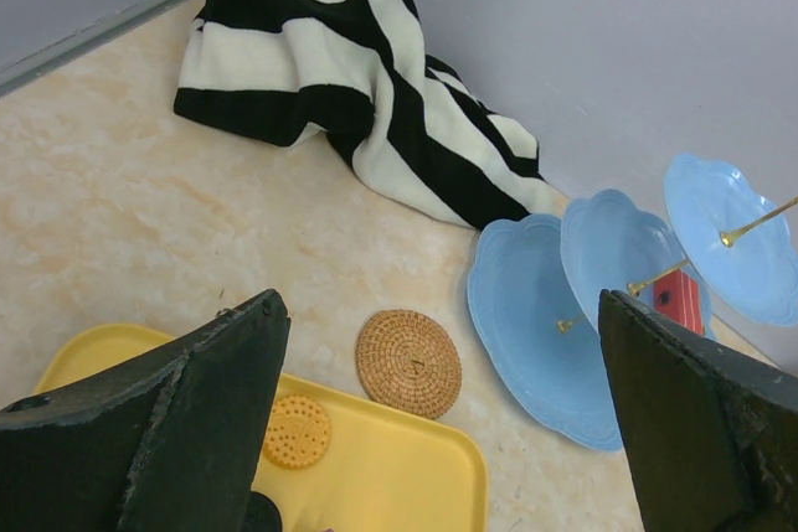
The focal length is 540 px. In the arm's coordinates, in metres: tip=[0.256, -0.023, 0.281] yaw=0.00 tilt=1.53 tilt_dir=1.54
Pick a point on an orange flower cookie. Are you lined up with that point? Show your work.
Orange flower cookie: at (299, 423)
Where the gripper would land if lowered vertically: (215, 487)
Gap right in the picture ≈ 0.041 m
Gap up in the picture ≈ 0.043 m
Picture right, in the arm's axes = (cos(yaw), sin(yaw)) = (cos(0.00), sin(0.00)) = (1.000, 0.000)
Picture up, in the arm's axes = (-sin(yaw), cos(yaw)) = (0.000, 1.000)
Move = gap right * picture right + gap up * picture up = 0.041 * (1.000, 0.000) + 0.043 * (0.000, 1.000) = (0.041, 0.043) m
New position = tip + move = (0.256, -0.023) + (0.041, 0.043) = (0.297, 0.020) m
Length of the move = sqrt(0.041^2 + 0.043^2) = 0.059 m
Lined up (within 0.02 m)? 0.059 >= 0.02, so no
